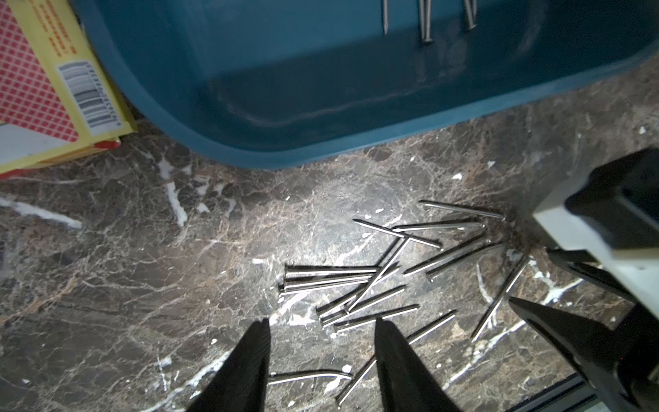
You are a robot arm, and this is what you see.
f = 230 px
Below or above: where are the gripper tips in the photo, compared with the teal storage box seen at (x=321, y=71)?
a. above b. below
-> b.
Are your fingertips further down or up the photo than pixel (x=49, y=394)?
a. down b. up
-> b.
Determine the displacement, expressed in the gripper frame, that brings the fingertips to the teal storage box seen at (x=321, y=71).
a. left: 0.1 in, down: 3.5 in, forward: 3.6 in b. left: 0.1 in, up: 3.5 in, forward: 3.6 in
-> b.
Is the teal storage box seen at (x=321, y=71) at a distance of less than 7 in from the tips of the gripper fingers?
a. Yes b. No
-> a.
